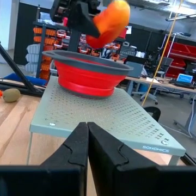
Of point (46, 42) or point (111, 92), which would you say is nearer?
point (111, 92)

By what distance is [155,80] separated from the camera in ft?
8.41

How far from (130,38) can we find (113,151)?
5155mm

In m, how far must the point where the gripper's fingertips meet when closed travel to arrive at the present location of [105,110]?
0.24

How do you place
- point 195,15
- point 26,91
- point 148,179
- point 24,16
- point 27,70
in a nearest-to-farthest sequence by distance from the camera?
1. point 148,179
2. point 26,91
3. point 27,70
4. point 24,16
5. point 195,15

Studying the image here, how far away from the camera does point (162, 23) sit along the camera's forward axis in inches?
198.71

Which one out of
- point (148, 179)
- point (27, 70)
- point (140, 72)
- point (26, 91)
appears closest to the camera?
point (148, 179)

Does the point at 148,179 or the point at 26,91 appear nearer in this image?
the point at 148,179

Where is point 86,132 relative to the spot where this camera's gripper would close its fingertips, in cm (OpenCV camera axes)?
(0.2, -0.2, -2.1)

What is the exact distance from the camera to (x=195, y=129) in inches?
135.27

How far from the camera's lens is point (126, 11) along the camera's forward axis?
0.34 meters

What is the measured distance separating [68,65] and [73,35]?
0.41m

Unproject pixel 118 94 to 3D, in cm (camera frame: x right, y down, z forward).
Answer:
(5.4, -0.8, 48.6)

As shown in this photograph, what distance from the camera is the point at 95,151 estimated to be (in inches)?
3.20

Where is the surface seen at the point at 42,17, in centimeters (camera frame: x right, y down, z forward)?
(-84.6, -124.3, 259.0)

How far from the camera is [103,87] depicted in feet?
1.28

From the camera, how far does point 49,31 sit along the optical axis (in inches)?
97.87

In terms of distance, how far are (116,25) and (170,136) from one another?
0.22 m

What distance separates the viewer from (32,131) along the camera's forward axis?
22.9cm

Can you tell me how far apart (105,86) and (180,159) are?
357 millimetres

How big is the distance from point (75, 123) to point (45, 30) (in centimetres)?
256.0

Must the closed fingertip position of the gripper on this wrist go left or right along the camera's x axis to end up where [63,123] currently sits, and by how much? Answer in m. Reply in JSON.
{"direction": "left", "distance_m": 0.043}

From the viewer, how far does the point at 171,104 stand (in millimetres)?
4536

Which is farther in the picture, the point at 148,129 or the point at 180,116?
the point at 180,116

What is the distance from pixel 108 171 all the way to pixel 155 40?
539.7cm

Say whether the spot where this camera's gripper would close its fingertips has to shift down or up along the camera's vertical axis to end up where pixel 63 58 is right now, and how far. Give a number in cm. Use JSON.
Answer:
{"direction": "up", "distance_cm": 9.7}

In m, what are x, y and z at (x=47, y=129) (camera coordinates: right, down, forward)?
(-0.070, 0.043, 0.232)
